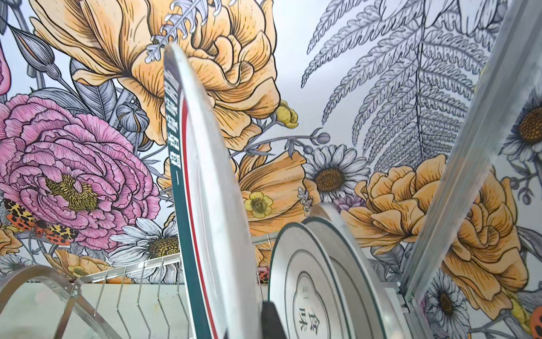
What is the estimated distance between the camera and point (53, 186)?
18.94 inches

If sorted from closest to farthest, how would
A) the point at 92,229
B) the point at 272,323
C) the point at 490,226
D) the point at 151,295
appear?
the point at 272,323, the point at 490,226, the point at 92,229, the point at 151,295

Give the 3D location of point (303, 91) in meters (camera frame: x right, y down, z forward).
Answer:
(0.046, -0.109, 0.384)

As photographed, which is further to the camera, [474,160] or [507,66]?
[474,160]

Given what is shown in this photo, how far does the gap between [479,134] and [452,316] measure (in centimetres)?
34.0

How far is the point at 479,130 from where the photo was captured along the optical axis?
394 mm

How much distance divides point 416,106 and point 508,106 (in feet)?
0.341

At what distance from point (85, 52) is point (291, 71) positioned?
30.0 centimetres

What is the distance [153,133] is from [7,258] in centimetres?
59.5

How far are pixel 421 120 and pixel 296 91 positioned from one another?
201mm

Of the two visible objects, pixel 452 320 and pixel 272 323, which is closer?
pixel 272 323

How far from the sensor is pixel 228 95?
1.266ft

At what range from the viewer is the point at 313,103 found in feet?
1.292

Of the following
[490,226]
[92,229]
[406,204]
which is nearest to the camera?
[490,226]

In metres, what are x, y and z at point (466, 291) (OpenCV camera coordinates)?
(0.344, 0.202, 0.471)

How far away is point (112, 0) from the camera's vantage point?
31.7 cm

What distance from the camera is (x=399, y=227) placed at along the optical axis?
544 mm

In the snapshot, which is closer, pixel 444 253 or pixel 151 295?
pixel 444 253

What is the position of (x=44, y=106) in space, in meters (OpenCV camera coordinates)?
(-0.373, -0.097, 0.391)

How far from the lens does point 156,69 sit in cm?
36.4

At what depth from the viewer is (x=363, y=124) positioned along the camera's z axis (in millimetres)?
414

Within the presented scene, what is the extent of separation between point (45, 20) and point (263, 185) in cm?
39.6

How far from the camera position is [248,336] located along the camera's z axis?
7.3 centimetres
